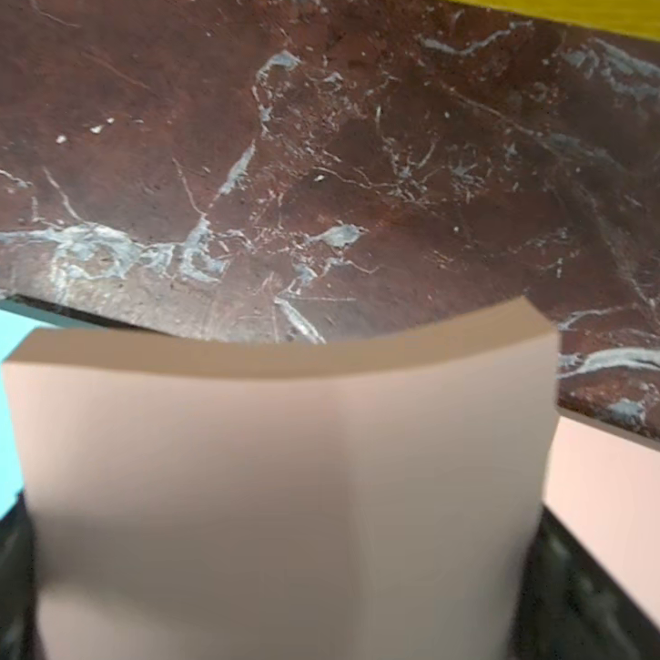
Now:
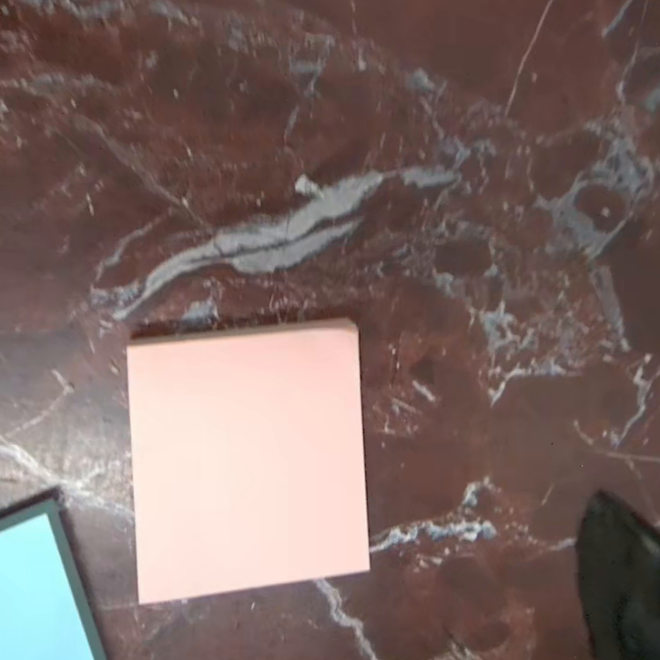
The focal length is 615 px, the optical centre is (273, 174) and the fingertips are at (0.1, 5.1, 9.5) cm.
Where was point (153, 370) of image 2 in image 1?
[576, 448]
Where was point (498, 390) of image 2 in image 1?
out of view
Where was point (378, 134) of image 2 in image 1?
out of view
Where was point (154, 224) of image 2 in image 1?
[613, 310]
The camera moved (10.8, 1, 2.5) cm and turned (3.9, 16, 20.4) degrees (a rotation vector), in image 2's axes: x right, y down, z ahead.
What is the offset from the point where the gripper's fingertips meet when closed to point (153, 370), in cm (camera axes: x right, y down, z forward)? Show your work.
In image 1: (576, 448)
Lens distortion: small
Without the rotation = (576, 448) rotated by (-3.9, -16, -20.4) degrees = (466, 381)
Disparity in x = 466 − 153 = 313 px
Pixels from centre = 466 − 273 = 193 px
Depth = (focal length × move right − pixels from centre × move ahead) ÷ disparity = (615 × 10.8 − 193 × 2.5) ÷ 313 = (6642 − 482.5) ÷ 313 = 6159.5 ÷ 313 = 19.7 cm
Right of the camera ≈ -3.8 cm
Down from the camera ≈ 5.9 cm
From the fingertips = (right, down, depth) − fingertips = (-3.8, 5.9, 19.7) − (0.1, 5.1, 9.5) = (-3.9, 0.8, 10.2) cm
Would closing now pinch that exact spot? no
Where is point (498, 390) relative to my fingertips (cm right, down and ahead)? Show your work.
In image 1: out of view, so can't triangulate
Depth ≈ 22.5 cm
Right of the camera ≈ 8.3 cm
Down from the camera ≈ 7.4 cm
From the fingertips = (right, down, depth) − fingertips = (8.3, 7.4, 22.5) − (0.1, 5.1, 9.5) = (8.2, 2.3, 13.0) cm
Would closing now pinch that exact spot? no
